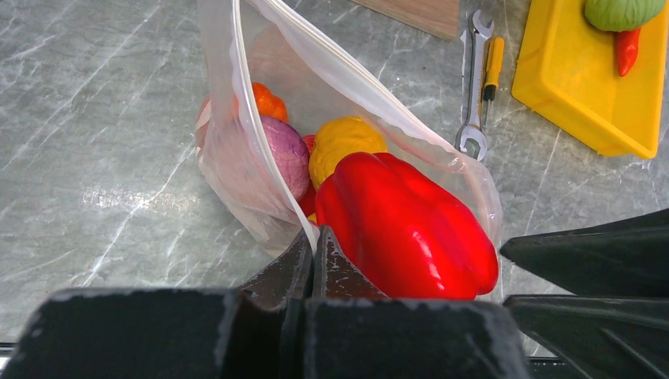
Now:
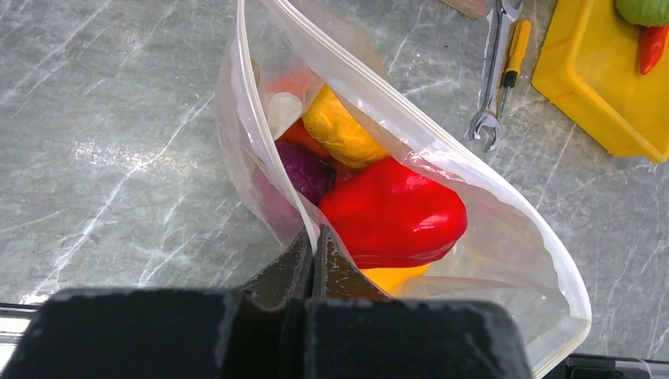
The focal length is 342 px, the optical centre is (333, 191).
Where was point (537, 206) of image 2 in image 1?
[532, 211]
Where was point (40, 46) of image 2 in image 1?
[49, 104]
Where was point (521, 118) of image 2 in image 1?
[506, 128]
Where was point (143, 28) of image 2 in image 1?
[140, 79]
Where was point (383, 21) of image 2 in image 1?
[361, 51]
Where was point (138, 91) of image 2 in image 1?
[138, 135]
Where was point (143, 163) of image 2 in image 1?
[146, 201]
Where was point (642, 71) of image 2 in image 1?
[620, 73]
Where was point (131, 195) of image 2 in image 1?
[135, 231]
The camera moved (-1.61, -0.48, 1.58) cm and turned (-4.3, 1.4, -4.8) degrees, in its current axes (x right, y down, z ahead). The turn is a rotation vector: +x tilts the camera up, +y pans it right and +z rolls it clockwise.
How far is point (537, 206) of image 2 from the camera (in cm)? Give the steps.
In image 1: (532, 211)
Lens distortion: small
With the camera's turn undone = (532, 211) rotated by (4.3, -1.4, 4.8) degrees = (519, 201)
Disparity in x = 519 - 537 = -18 px
Pixels from centre = 519 - 333 = 186 px
Depth = (focal length × move right - pixels from centre × move ahead) / disparity = (342 × (-1.61) - 186 × 1.58) / (-18) = (-550.62 - 293.88) / (-18) = -844.5 / (-18) = 46.9 cm
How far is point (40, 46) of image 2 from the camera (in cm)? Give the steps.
In image 1: (49, 104)
Lens distortion: small
With the camera's turn undone = (49, 104) rotated by (4.3, -1.4, 4.8) degrees = (37, 49)
Disparity in x = 37 - 40 = -3 px, too small to triangulate
Depth by eye ≈ 25.7 cm
